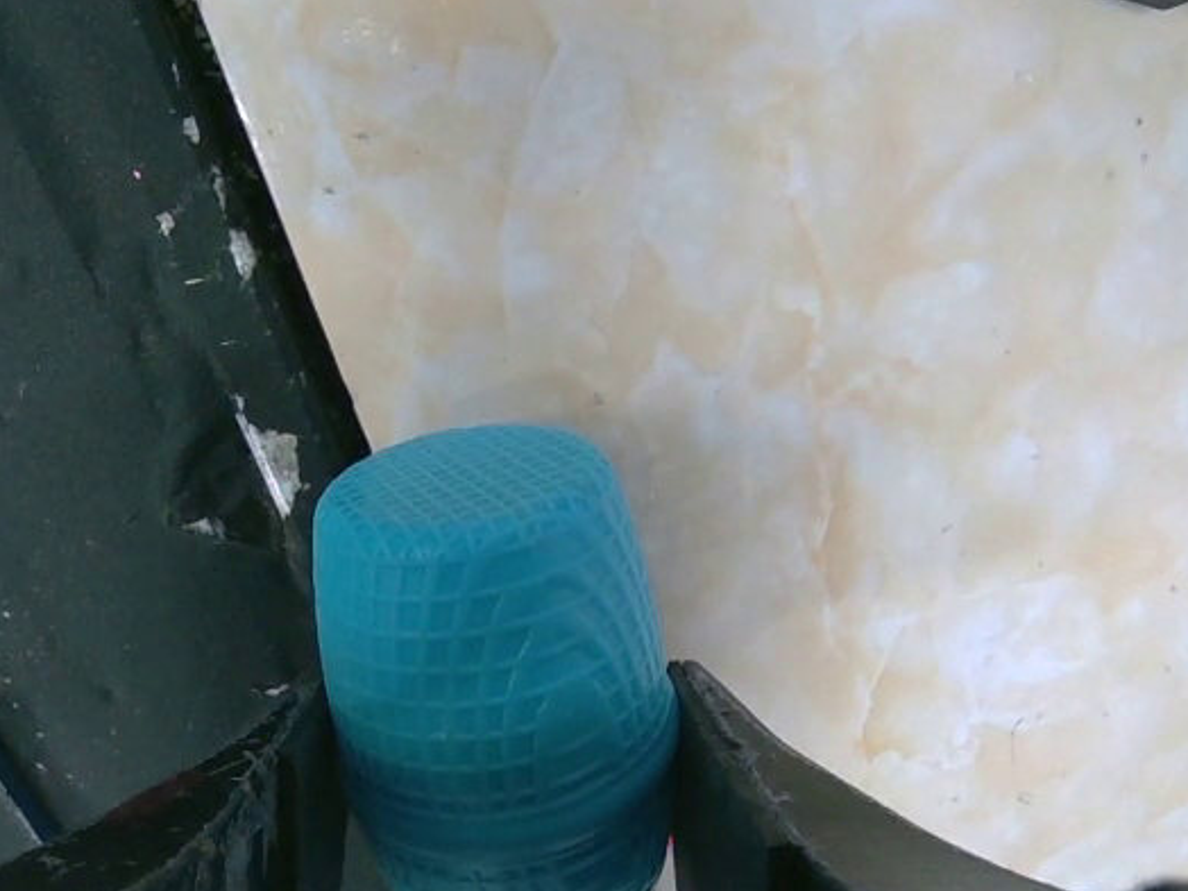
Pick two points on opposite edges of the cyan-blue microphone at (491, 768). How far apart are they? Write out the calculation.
Real size ≈ 4.1 cm
Opposite edges: (351, 798), (677, 729)
Apparent size = √((677 − 351)² + (798 − 729)²) = 333 px
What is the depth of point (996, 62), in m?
0.138
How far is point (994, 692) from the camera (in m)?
0.181
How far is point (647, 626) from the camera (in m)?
0.120
